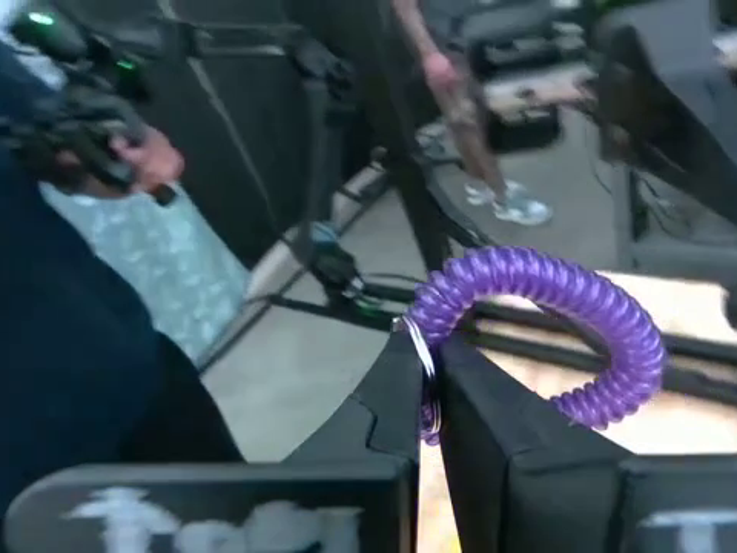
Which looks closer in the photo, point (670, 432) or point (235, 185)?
point (670, 432)

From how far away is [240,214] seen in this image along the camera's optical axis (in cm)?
274.7

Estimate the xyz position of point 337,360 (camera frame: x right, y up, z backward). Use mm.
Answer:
(-131, -354, -2126)

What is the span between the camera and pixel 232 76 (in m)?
2.646

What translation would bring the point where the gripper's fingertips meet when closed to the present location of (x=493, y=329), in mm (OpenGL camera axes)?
(164, -58, -596)

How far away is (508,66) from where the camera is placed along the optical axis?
17.7cm

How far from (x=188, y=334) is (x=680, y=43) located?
2513 mm

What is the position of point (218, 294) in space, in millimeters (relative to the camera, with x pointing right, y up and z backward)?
(-768, -90, -2598)

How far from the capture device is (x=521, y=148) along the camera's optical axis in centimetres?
19.6

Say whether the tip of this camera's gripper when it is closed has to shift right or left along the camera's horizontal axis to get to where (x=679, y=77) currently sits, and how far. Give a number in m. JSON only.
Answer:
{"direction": "right", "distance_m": 0.071}

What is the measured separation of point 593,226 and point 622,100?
85.90 inches

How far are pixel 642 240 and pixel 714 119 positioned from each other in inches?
66.86

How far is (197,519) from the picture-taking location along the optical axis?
0.036 m

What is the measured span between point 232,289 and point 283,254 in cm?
47.1

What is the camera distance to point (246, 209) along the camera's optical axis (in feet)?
9.160

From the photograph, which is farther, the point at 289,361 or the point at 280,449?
the point at 289,361

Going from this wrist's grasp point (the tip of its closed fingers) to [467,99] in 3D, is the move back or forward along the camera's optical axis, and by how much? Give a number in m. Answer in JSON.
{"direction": "forward", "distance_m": 0.075}

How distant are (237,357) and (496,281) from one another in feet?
7.967

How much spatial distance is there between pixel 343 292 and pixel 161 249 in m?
1.731

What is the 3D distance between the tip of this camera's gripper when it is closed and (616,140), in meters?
0.110

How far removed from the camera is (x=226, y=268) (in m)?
2.654

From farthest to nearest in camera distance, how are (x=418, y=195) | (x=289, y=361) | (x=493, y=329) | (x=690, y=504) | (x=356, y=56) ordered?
(x=289, y=361) → (x=493, y=329) → (x=418, y=195) → (x=356, y=56) → (x=690, y=504)

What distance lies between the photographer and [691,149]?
133 millimetres

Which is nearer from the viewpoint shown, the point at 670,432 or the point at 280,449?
the point at 670,432

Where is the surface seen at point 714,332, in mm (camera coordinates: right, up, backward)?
(416, -67, -578)

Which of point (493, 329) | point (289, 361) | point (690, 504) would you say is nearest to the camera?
point (690, 504)

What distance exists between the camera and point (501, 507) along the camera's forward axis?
6.2 centimetres
